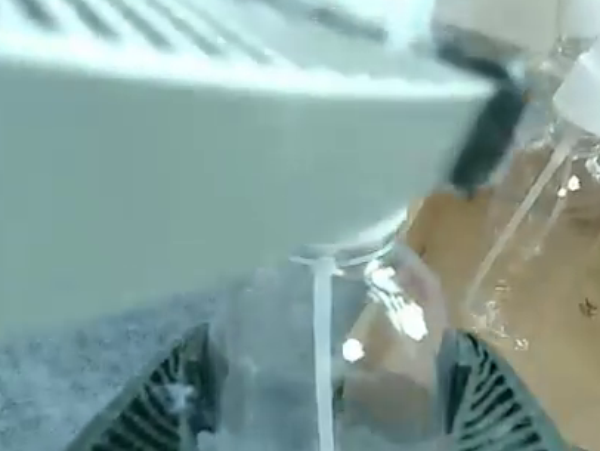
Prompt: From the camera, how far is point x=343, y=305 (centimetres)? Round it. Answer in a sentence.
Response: From the viewpoint of this photo, point x=343, y=305 is 10 centimetres away.

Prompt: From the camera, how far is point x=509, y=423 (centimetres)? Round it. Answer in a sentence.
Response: From the viewpoint of this photo, point x=509, y=423 is 10 centimetres away.

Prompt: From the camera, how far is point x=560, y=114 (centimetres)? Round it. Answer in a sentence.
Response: From the viewpoint of this photo, point x=560, y=114 is 20 centimetres away.

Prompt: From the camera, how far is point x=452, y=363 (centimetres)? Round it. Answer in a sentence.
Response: From the viewpoint of this photo, point x=452, y=363 is 11 centimetres away.

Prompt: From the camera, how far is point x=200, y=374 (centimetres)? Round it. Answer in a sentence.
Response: From the viewpoint of this photo, point x=200, y=374 is 11 centimetres away.

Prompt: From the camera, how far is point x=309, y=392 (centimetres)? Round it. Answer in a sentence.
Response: From the viewpoint of this photo, point x=309, y=392 is 11 centimetres away.

